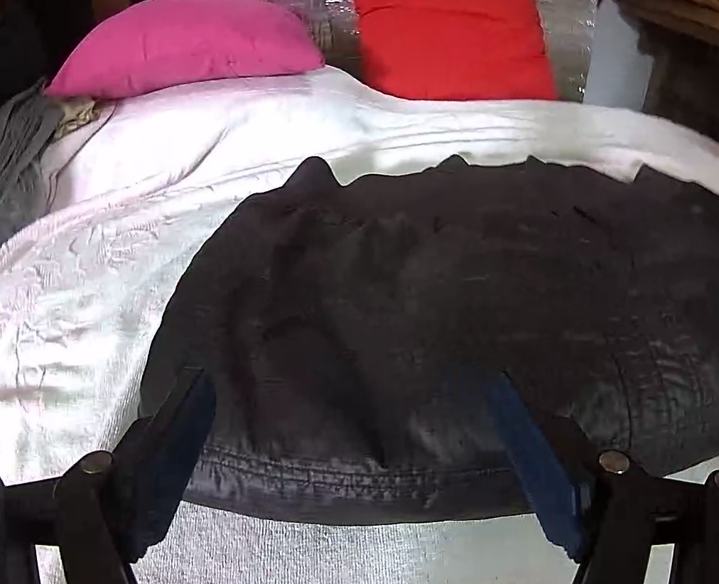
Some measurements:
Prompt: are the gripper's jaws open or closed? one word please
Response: open

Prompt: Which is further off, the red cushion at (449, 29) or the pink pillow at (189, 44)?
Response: The red cushion

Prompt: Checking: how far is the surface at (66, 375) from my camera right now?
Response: 0.256 m

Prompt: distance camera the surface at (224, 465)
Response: 0.158 m

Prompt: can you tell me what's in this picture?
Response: a two-fingered gripper is over a dark, bunched-up piece of fabric on a white cloth-covered surface, with a pink cushion and a red cushion at the back.

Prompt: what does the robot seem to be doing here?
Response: handling a dark piece of fabric

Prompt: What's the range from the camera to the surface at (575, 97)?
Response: 0.959 m

